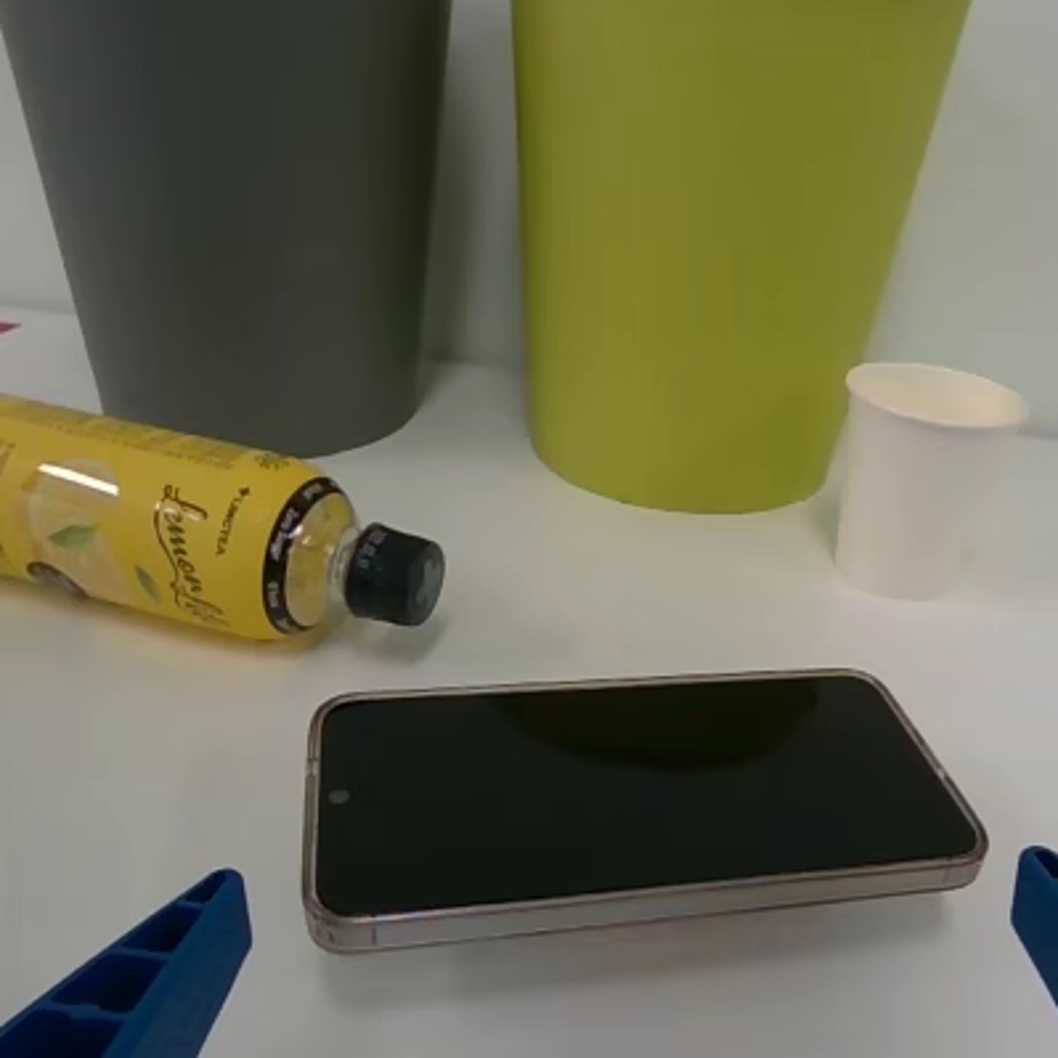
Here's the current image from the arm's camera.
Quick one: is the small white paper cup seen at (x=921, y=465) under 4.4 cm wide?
no
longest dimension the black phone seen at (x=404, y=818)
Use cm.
16.2
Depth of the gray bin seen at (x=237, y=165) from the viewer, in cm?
42.0
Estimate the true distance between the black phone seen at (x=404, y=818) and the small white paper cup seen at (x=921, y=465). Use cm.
24.8
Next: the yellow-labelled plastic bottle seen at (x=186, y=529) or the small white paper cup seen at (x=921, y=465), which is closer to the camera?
yellow-labelled plastic bottle
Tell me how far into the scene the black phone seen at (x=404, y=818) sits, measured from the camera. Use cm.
24.2
